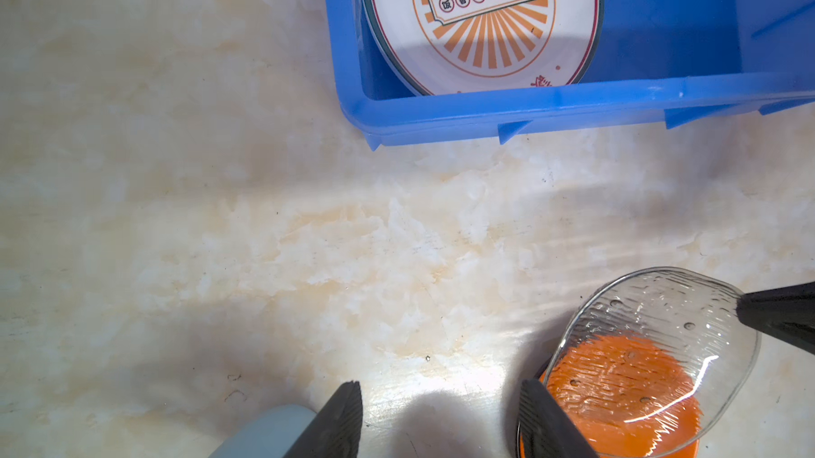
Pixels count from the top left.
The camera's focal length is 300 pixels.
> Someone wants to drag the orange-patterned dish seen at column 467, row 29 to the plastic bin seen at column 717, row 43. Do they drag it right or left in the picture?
right
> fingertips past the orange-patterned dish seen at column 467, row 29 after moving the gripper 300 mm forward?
yes
